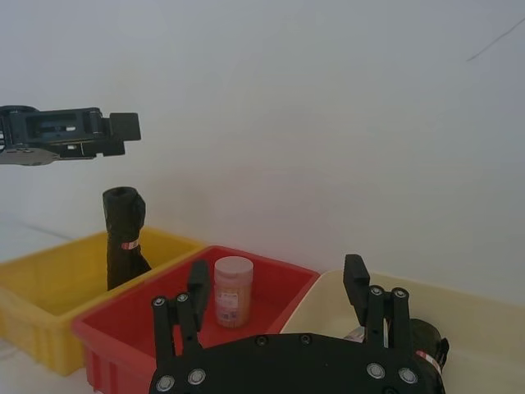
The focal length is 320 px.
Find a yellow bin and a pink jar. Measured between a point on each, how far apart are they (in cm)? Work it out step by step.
Yellow bin: pixel (47, 286), depth ≈ 45.7 cm
Pink jar: pixel (234, 270), depth ≈ 40.3 cm
Difference across the image ≈ 27.5 cm
Depth difference = 45.7 − 40.3 = 5.4 cm
Distance = √(difference across the image² + depth difference²) = √(27.5² + 5.4²) = 28.0 cm
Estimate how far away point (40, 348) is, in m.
0.330
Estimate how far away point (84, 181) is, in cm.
62.4
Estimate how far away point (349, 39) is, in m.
0.384
